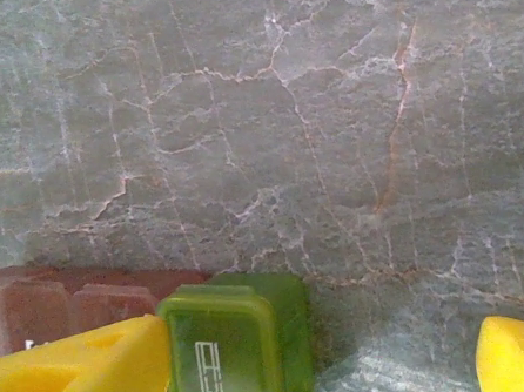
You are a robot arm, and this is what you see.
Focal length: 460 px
Relative to the gripper, the green container lid is on the left.
